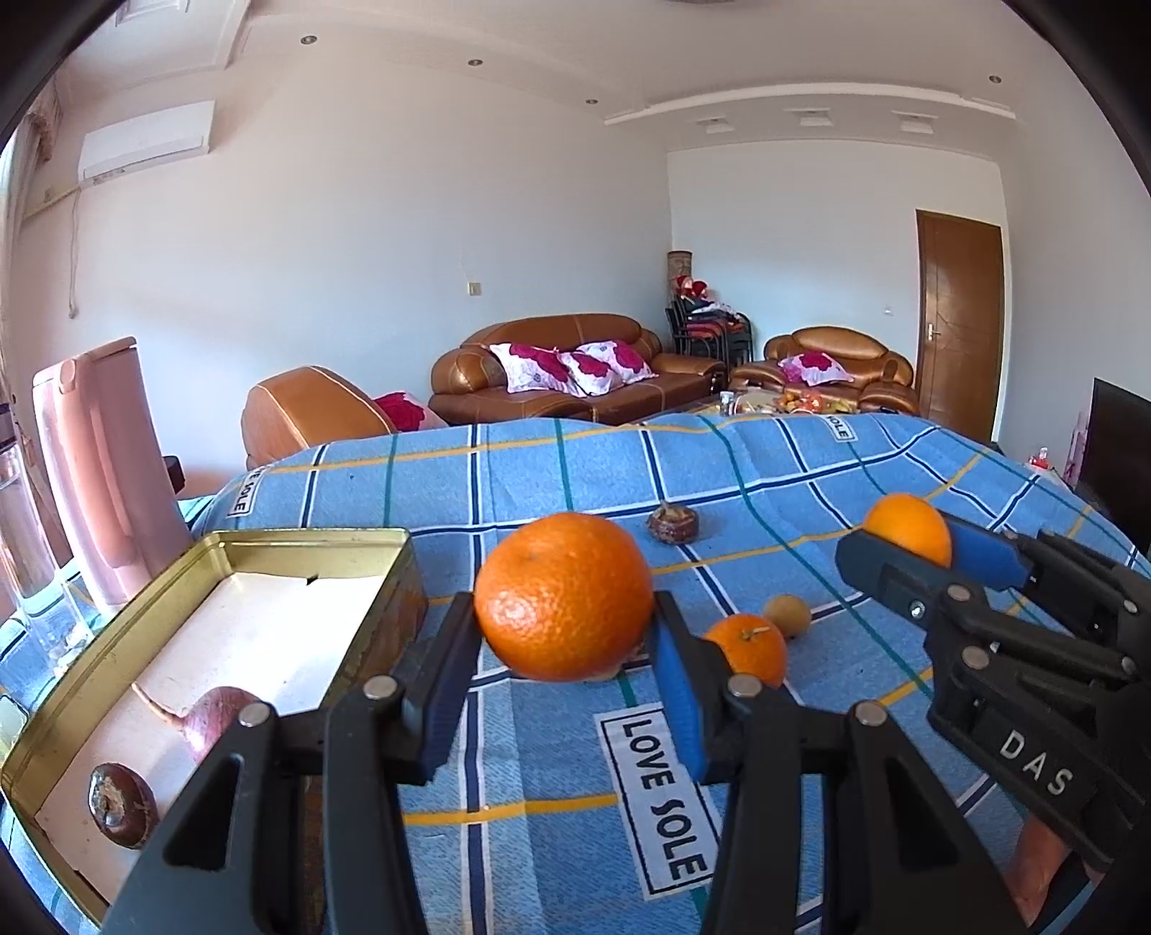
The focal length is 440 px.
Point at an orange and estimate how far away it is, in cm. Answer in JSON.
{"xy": [565, 598], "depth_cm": 9.8}
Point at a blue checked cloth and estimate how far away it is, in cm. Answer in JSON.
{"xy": [541, 826], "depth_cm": 13.3}
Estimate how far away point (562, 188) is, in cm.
292.4
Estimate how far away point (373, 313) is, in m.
2.252
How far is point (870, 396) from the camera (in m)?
2.576
